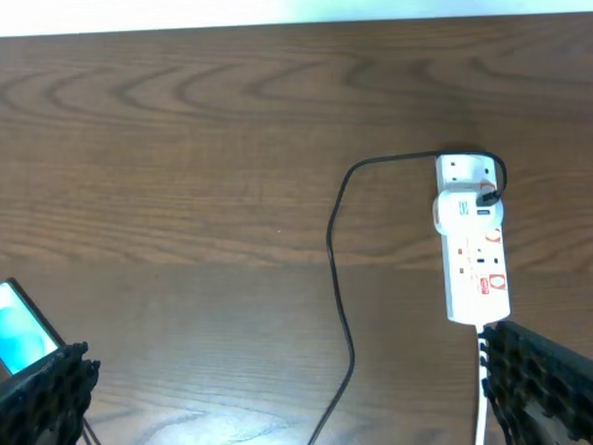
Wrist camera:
To grasp the white socket strip, the jaws have to slide right.
The gripper's remaining advance to be level with the white socket strip is 32.4 cm.
